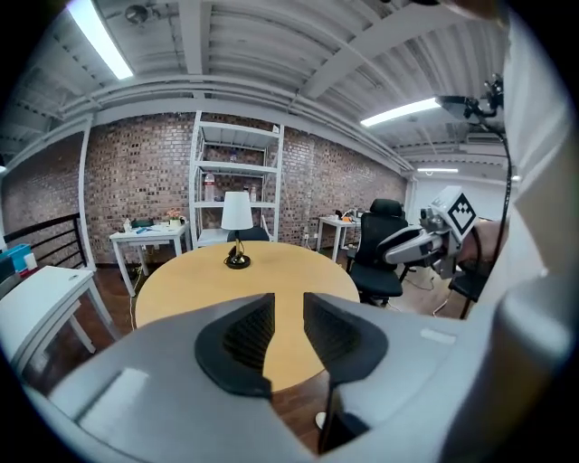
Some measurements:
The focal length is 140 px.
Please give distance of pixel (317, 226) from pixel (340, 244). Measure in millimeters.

around 870mm

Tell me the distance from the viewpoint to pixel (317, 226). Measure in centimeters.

around 278.4cm

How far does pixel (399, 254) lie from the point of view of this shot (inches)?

around 7.5in

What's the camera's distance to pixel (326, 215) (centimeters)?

around 283.7cm

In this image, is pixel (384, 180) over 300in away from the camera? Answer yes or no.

no

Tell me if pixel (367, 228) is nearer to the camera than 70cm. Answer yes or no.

no

